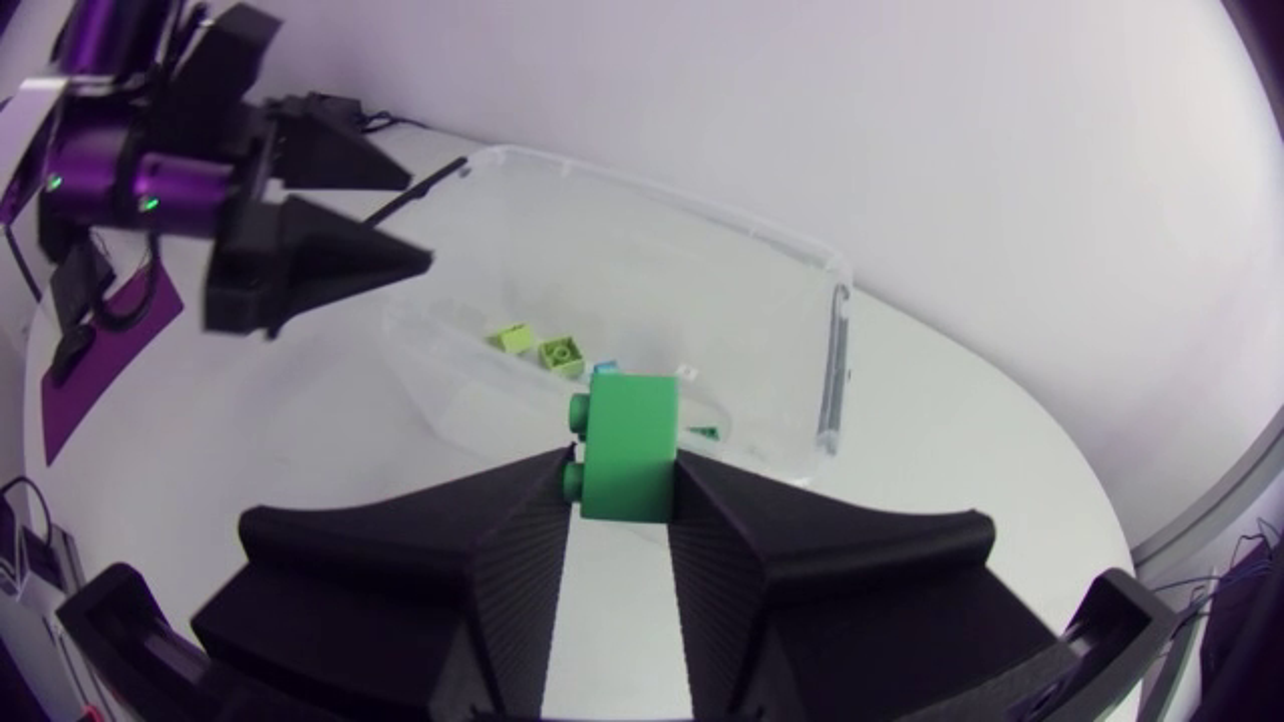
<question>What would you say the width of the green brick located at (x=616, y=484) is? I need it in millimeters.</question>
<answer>Around 20 mm across.</answer>
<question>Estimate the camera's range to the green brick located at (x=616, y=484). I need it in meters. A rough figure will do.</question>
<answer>Approximately 0.10 m.</answer>
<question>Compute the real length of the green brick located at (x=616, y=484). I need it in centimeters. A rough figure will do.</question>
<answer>Best guess, 3 cm.</answer>
